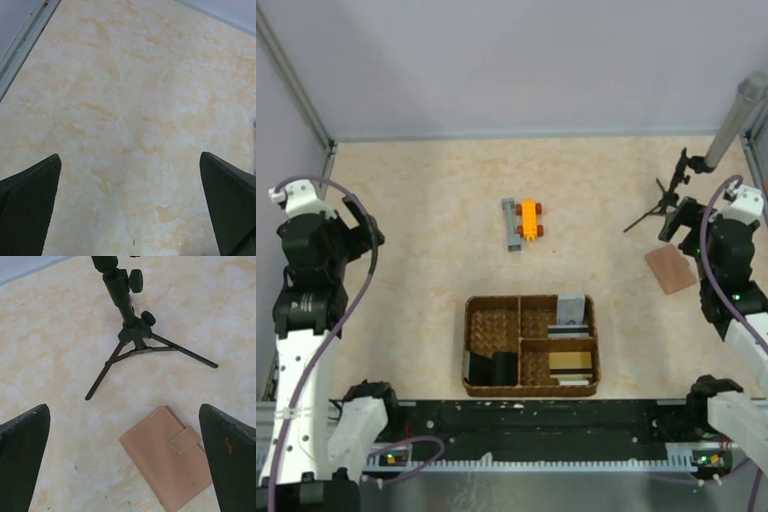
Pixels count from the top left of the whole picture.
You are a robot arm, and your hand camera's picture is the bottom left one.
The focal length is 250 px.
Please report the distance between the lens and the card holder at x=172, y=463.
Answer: Around 28.8 centimetres
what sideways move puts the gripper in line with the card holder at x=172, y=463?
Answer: 5.2 centimetres right
